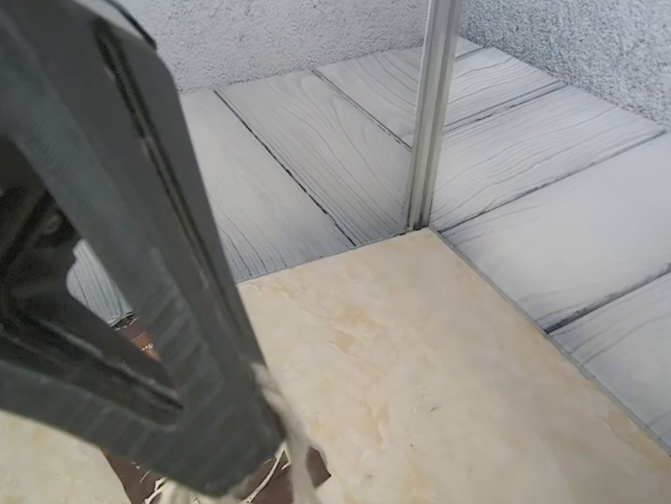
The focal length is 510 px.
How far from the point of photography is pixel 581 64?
73.6cm

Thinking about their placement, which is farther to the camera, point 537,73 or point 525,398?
point 537,73

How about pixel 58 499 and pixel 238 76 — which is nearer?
pixel 58 499

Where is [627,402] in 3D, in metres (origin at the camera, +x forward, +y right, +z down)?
(0.537, 0.307, 0.150)

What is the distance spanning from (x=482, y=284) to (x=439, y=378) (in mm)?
176

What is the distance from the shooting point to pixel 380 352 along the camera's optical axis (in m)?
0.580

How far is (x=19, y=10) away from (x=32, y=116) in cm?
1.2

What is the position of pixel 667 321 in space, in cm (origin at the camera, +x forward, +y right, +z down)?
(50.7, 32.4, 6.6)

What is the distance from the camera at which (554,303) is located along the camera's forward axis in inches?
24.24

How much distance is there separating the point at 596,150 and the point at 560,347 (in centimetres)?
21.1

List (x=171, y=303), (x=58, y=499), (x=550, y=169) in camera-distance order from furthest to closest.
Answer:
1. (x=550, y=169)
2. (x=58, y=499)
3. (x=171, y=303)

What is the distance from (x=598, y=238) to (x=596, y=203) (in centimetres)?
3.6

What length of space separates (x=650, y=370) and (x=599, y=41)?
0.410 m

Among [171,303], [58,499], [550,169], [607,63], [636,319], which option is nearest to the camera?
[171,303]

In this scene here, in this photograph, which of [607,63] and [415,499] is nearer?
[415,499]

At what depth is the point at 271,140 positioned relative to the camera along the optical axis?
2.270 feet

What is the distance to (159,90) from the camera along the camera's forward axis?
0.268 ft

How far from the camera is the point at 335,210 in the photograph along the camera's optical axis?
75.4 cm

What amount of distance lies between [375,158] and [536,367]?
0.342m

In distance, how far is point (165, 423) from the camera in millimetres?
84

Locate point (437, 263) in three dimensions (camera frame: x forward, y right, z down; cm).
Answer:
(71.5, 14.0, 2.0)

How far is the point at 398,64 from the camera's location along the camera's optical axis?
0.740 metres

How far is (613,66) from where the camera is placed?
27.36 inches
